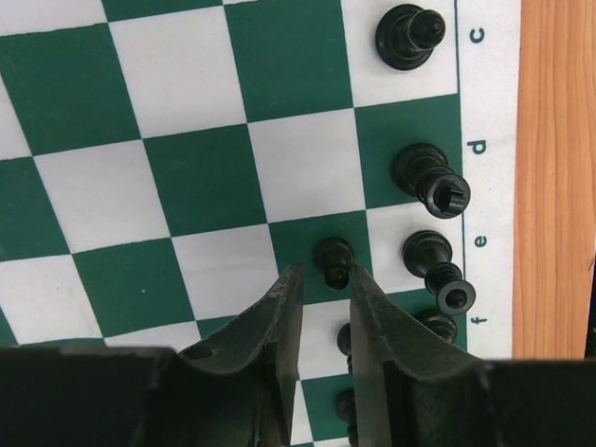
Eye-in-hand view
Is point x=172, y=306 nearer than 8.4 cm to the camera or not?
No.

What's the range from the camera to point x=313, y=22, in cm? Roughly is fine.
13 cm.

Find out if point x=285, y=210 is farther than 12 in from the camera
No.

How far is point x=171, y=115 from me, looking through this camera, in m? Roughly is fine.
0.14 m.

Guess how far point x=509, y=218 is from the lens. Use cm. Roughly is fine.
15 cm.

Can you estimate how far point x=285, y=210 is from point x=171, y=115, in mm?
51 mm.

